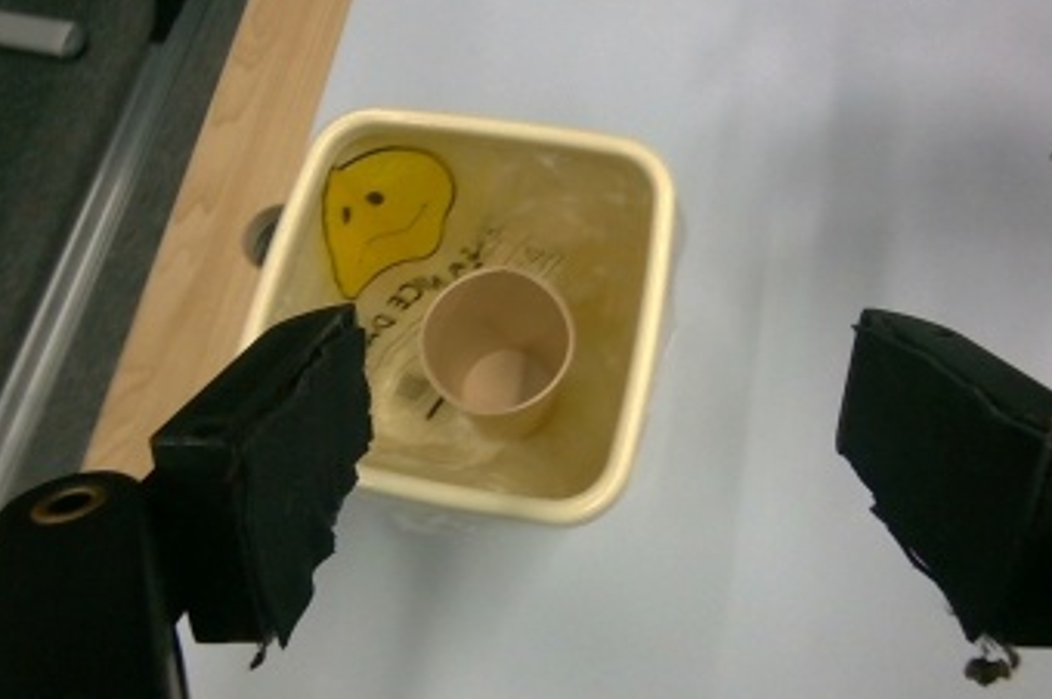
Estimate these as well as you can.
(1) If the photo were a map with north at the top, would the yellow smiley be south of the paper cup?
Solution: no
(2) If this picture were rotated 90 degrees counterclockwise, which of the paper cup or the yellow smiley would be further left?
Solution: the yellow smiley
